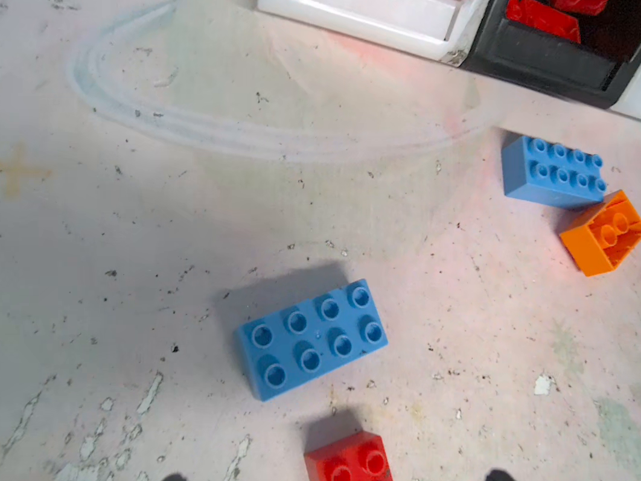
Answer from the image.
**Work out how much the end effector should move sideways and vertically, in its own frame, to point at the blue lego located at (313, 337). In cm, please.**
Left 0.9 cm / down 2.6 cm.

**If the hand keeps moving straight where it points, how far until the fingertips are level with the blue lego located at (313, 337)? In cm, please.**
8.1 cm.

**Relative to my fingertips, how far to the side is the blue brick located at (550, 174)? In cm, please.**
Right 13.5 cm.

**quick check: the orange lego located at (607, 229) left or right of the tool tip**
Right.

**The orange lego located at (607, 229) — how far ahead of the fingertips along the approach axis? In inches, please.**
6.8 in.

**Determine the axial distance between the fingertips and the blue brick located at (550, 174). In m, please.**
0.182 m.

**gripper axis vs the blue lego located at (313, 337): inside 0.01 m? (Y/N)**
N.

